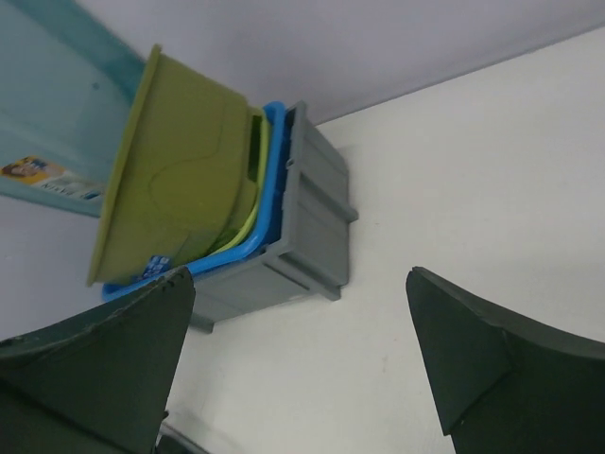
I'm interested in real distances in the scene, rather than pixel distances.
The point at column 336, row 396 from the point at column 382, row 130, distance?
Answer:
47 cm
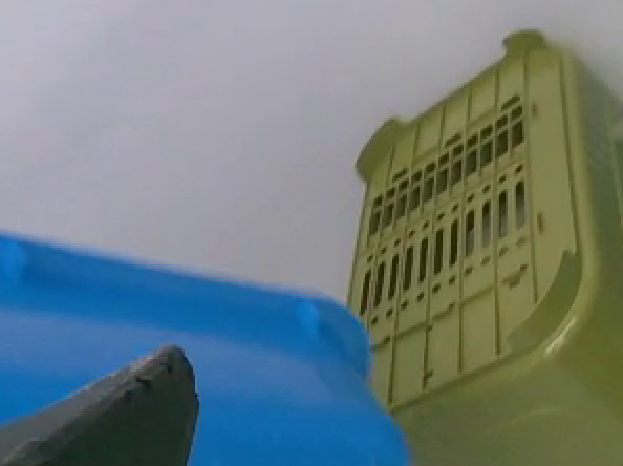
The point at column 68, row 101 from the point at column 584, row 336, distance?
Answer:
56 cm
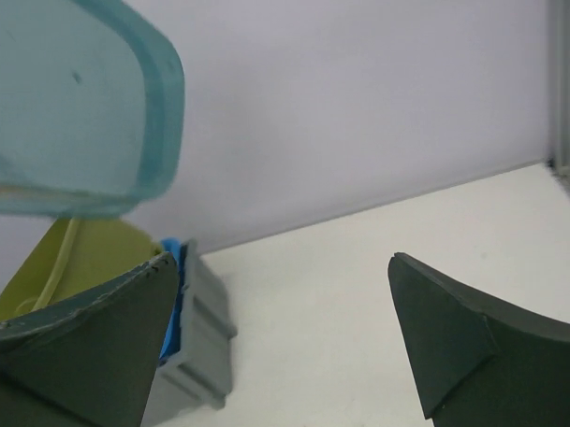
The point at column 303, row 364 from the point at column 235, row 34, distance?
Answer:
60 cm
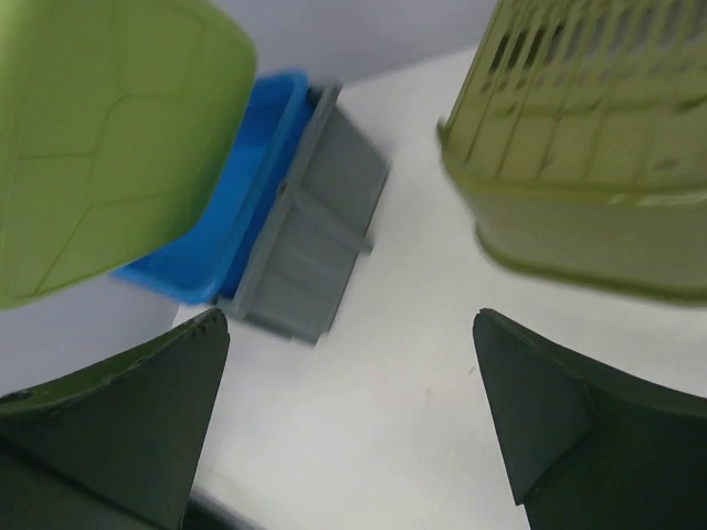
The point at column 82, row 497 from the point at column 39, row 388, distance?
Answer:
2 cm
